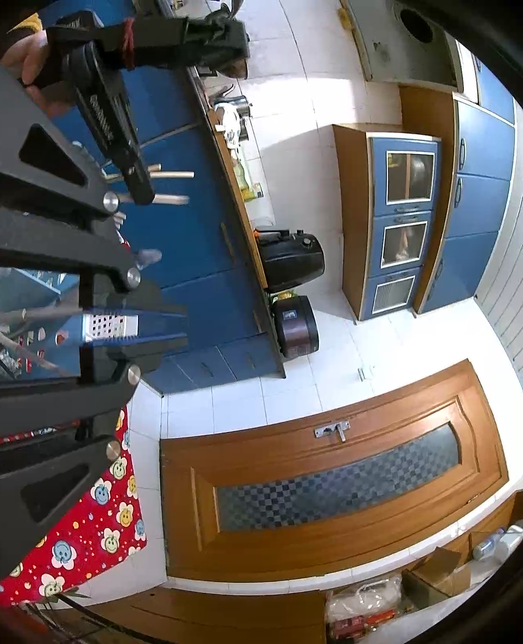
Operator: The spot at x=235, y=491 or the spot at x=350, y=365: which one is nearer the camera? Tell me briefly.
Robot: It's the spot at x=235, y=491.
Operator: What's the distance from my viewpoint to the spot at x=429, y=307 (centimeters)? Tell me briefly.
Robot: Approximately 128.1 centimeters.
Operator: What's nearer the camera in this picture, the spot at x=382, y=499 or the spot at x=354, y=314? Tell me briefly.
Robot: the spot at x=382, y=499
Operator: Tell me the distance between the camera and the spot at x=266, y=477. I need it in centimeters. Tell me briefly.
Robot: Around 103.5 centimeters.
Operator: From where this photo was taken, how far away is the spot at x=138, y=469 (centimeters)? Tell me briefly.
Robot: I'd say 101.1 centimeters.
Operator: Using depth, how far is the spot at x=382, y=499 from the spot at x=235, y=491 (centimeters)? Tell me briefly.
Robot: About 73.4 centimeters apart.
